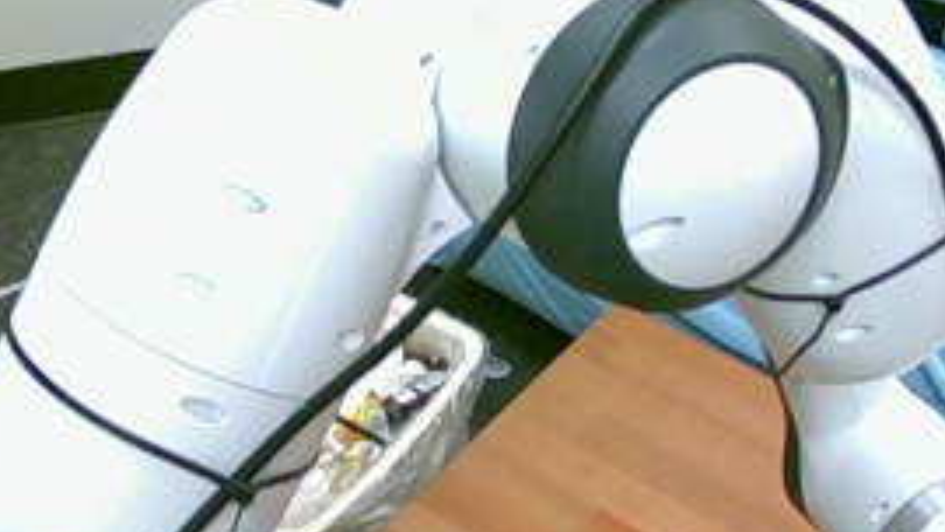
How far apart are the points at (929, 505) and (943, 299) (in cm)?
22.0
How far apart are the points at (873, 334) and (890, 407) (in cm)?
23.5
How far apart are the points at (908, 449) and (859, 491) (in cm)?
3.5
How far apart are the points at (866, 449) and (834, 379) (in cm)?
18.4
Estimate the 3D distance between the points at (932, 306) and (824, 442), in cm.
23.2
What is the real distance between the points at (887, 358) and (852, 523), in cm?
21.8
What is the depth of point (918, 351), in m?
0.54
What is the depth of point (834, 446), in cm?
75.5
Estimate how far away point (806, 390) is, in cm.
70.9
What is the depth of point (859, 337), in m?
0.54
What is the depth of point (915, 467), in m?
0.73
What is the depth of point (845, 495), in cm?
75.1
